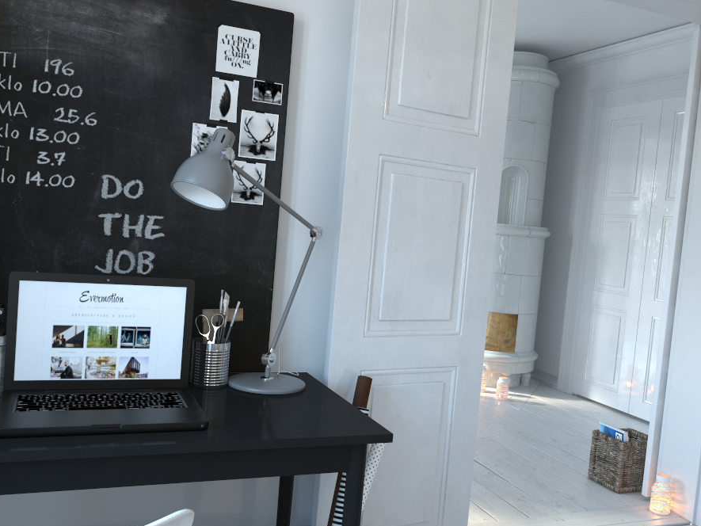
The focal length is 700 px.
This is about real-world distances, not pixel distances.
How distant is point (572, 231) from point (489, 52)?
373 centimetres

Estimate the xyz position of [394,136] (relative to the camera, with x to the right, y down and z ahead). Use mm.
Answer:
(146, -417, 2317)

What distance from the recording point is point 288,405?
1878mm

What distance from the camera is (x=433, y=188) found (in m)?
2.42

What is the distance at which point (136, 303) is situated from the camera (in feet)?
5.99

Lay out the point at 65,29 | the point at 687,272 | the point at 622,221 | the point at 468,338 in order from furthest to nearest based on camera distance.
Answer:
the point at 622,221 > the point at 687,272 > the point at 468,338 > the point at 65,29

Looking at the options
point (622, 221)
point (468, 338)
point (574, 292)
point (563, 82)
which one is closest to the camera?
point (468, 338)

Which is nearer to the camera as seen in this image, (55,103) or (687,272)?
(55,103)

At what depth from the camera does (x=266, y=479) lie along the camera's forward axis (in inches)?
95.0

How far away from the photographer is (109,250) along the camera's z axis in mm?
2100

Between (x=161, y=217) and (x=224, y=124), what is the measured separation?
0.35 m

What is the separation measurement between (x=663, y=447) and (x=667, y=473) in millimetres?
124

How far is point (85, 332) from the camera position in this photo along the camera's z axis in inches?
70.2

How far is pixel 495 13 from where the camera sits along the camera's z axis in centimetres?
249

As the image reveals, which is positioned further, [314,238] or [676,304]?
[676,304]

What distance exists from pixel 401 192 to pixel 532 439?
103 inches

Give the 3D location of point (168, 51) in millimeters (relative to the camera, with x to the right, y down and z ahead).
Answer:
(-546, -635, 2115)

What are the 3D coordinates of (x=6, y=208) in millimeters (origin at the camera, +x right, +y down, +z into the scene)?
(-965, -152, 1986)

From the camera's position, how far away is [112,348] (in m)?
1.81

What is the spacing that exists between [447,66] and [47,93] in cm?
127

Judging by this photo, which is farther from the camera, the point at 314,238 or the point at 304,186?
the point at 304,186

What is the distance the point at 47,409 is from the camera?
160 cm

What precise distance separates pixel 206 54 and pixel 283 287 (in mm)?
782
